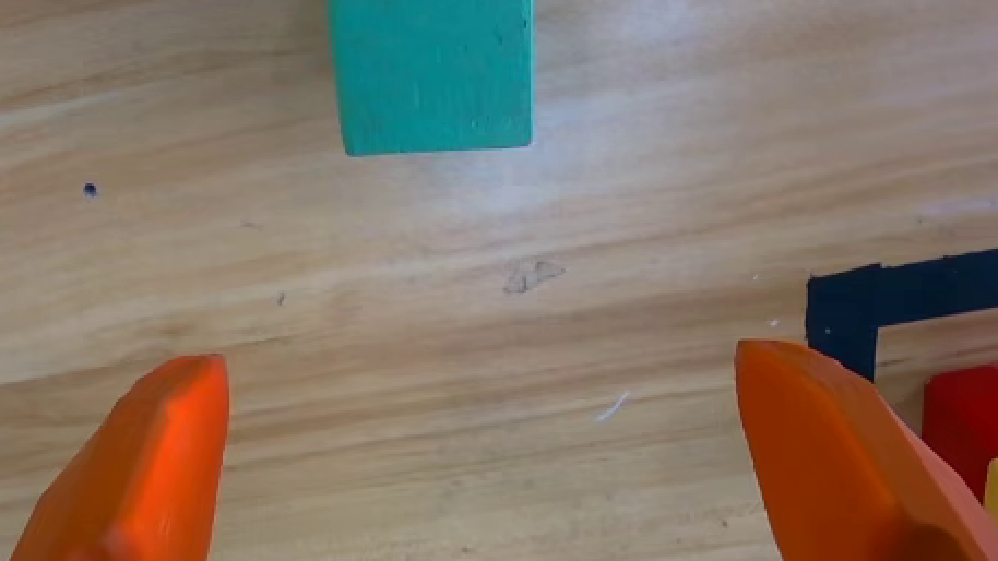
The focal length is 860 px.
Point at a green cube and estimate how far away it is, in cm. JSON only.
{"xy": [429, 40], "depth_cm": 16.9}
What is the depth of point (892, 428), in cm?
10.7
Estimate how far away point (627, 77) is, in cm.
21.3
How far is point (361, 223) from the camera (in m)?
0.234
